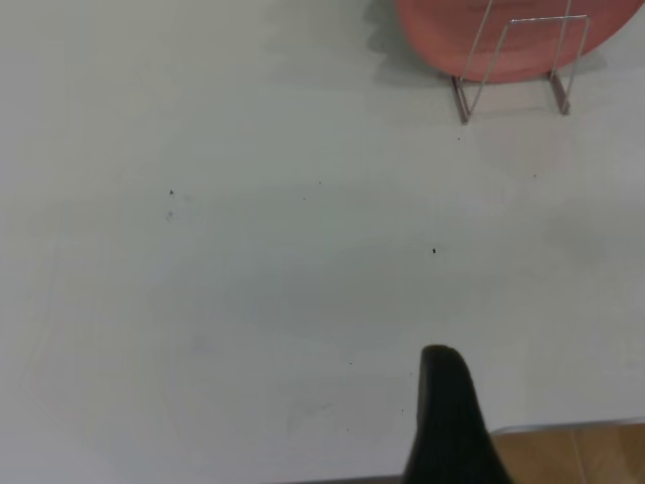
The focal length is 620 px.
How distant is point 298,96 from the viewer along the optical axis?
54.5 centimetres

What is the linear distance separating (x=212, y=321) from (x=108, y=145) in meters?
0.189

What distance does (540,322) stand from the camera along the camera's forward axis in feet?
1.457

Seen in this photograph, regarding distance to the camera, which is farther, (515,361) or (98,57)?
(98,57)

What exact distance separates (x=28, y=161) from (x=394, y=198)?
0.307 meters

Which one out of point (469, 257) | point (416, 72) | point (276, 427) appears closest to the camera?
point (276, 427)

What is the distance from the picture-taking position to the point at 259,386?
1.407 feet

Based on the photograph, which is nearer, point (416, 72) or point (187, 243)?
point (187, 243)

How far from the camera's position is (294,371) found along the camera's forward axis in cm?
43.3

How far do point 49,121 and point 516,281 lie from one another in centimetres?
41.2

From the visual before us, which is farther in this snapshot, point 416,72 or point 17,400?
point 416,72

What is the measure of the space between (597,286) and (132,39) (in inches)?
17.96

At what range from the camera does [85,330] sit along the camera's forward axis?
1.486ft

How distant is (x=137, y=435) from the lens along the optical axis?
0.417 meters

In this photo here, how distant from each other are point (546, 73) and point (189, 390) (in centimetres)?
40.0

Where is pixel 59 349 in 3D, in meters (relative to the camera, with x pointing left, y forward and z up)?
(0.193, 0.447, -0.072)

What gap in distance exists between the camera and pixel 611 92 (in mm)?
534

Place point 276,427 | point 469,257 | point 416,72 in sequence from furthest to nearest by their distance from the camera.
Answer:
point 416,72, point 469,257, point 276,427

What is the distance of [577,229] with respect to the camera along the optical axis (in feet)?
1.566

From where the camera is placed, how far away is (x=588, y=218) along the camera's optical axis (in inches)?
18.94

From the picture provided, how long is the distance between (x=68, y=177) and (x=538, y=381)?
39.9cm

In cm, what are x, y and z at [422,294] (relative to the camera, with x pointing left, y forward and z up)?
(-6.9, 45.6, -3.4)

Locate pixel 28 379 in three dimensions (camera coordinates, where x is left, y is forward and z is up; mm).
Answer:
(211, 438, -92)
